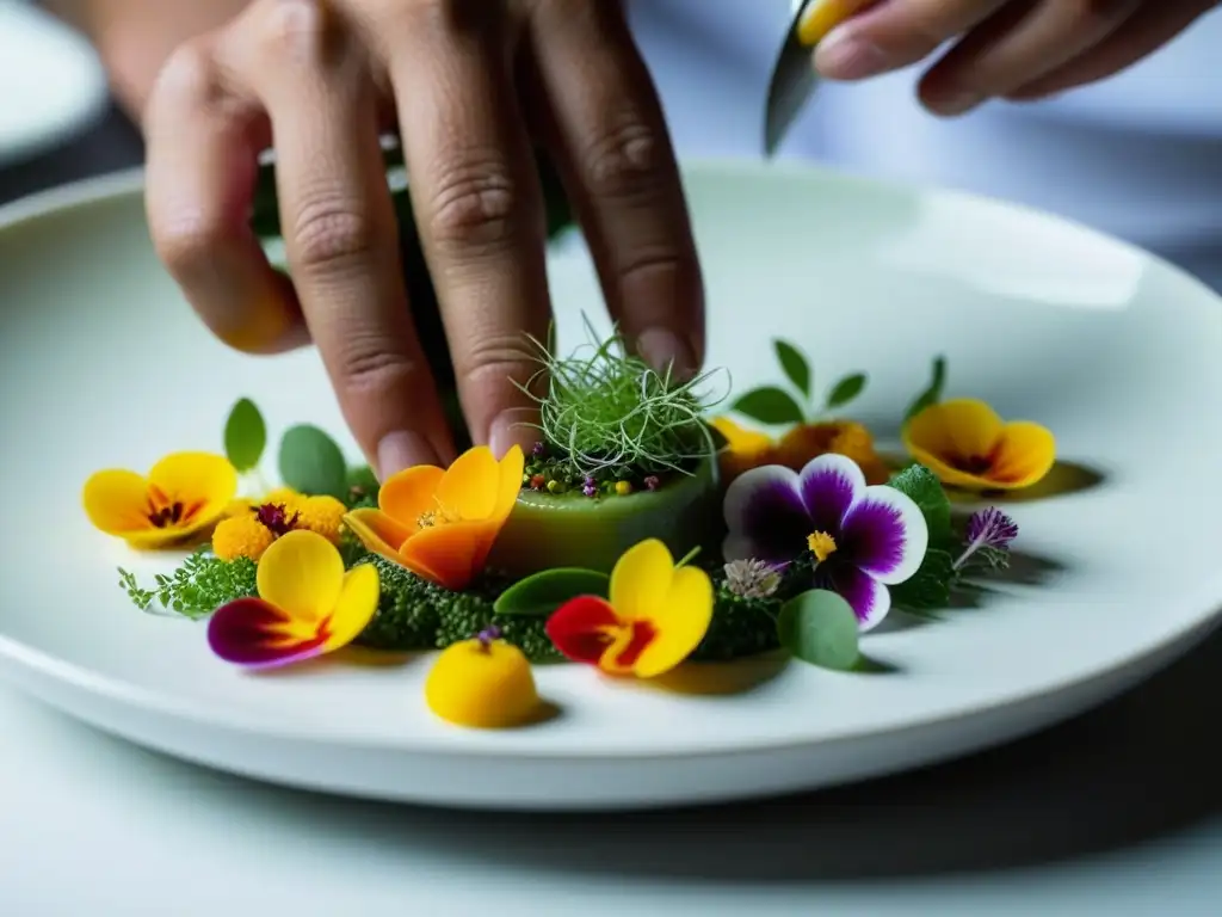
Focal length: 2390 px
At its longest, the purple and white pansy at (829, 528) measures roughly 34 millimetres.
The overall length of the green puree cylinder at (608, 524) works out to 39 millimetres.
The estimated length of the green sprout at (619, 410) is 33 millimetres.
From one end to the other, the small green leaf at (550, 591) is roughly 19 millimetres.
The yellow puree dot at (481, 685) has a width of 16 millimetres.
